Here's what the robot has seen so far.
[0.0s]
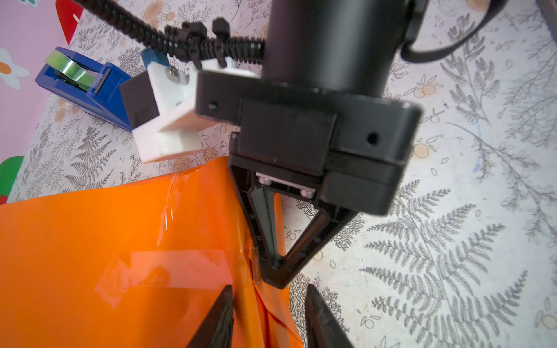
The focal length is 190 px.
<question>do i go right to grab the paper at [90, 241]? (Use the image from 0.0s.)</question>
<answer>no</answer>
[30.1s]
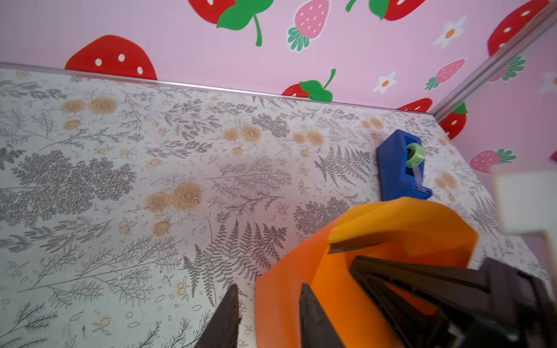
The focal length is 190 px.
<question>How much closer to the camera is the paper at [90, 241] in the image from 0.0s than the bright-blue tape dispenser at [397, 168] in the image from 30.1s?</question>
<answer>10.0 in</answer>
